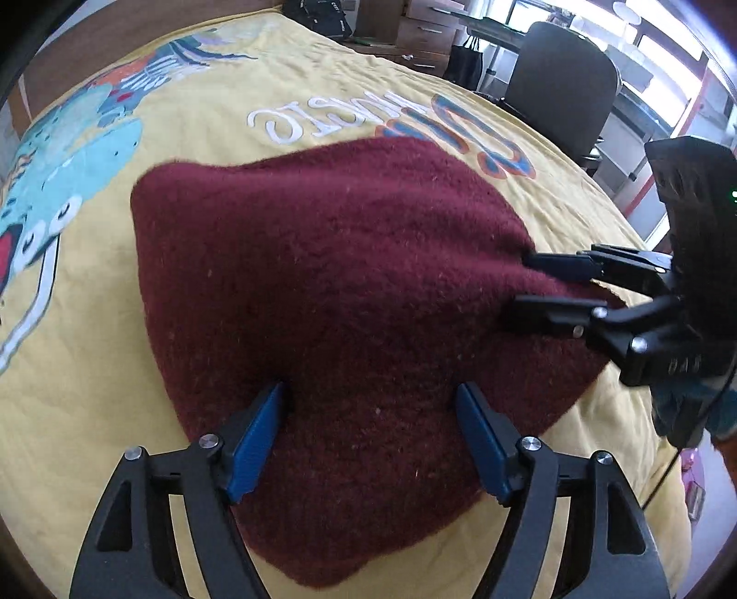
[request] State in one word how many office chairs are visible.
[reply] One
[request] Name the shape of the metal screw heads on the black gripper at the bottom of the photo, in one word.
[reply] Round
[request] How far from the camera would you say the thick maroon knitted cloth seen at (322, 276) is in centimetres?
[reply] ~11.1 cm
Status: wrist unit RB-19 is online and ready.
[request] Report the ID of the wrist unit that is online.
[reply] The unit is RB-19.
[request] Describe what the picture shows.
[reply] A dark red fuzzy piece of fabric lies on a yellow printed sheet, with black gripper jaws in front of it, another gripper holding its right side, and a chair and desk in the background.
